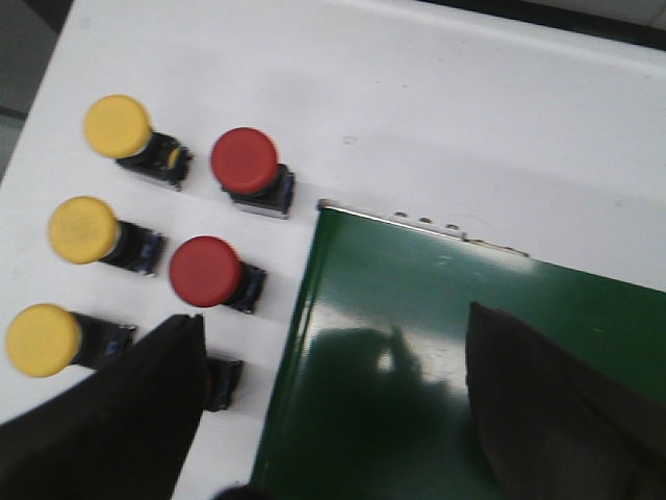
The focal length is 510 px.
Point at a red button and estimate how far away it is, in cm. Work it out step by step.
Location: (204, 270)
Edges: (170, 271), (240, 271)
Span in the image = 240 - 170 = 70 px
True span: about 3.7 cm
Depth = focal length * true span / span in the image = 510 * 3.7 / 70 = 27.0 cm
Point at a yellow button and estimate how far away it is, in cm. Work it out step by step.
Location: (117, 125)
Edges: (84, 126), (150, 126)
Span in the image = 150 - 84 = 66 px
True span: about 3.6 cm
Depth = focal length * true span / span in the image = 510 * 3.6 / 66 = 27.8 cm
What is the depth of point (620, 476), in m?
0.064
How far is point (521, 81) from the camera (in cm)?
36.1
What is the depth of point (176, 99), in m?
0.372
